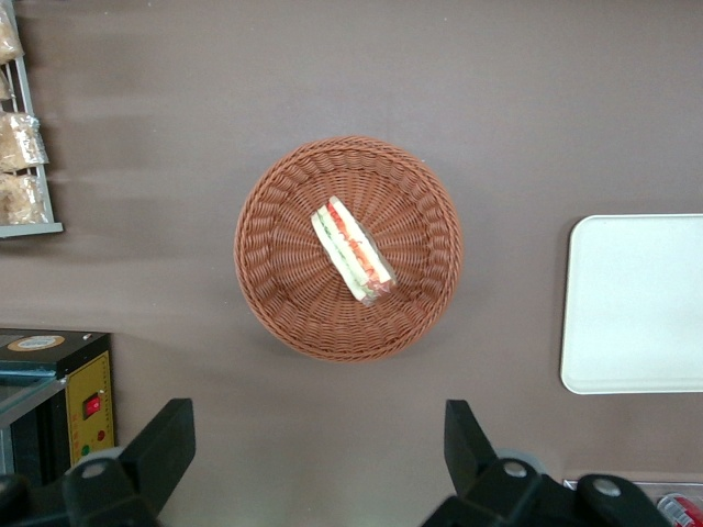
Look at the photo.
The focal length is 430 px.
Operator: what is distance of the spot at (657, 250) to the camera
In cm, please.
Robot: 60.3cm
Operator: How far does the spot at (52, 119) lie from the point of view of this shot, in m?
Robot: 0.572m
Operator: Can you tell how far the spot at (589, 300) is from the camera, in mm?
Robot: 614mm
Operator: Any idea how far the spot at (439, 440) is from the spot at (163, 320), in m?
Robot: 0.451m
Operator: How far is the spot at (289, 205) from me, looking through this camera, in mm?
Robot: 578mm
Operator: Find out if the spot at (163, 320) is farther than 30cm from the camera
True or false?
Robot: True
